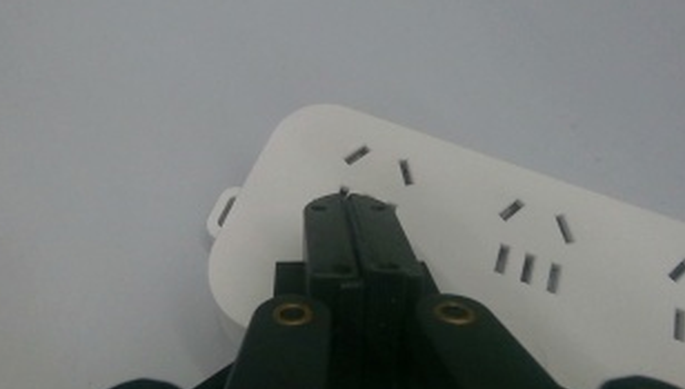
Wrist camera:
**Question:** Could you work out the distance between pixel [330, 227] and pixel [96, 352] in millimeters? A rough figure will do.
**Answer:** Around 86 millimeters, point to point.

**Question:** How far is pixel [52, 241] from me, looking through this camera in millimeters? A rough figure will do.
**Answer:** Roughly 140 millimeters.

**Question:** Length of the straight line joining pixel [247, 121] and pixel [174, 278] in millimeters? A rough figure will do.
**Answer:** About 61 millimeters, straight-line.

